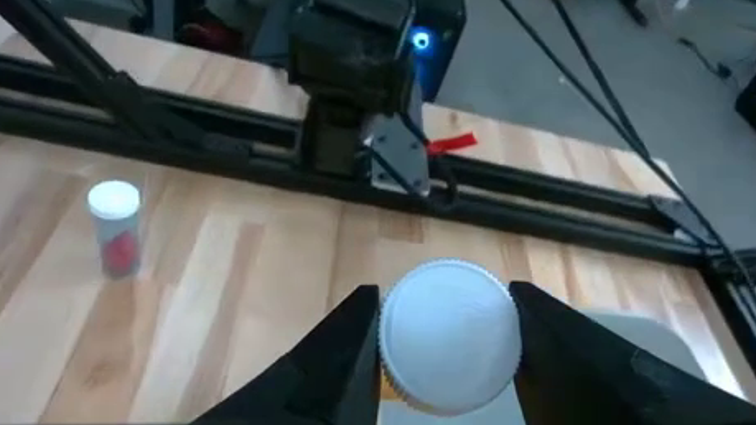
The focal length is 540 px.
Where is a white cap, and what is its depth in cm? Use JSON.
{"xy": [448, 331], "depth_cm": 9.6}
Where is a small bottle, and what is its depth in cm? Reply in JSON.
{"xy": [116, 193], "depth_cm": 31.3}
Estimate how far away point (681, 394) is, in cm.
6.3
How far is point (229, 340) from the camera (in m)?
0.330
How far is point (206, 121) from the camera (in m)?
0.448
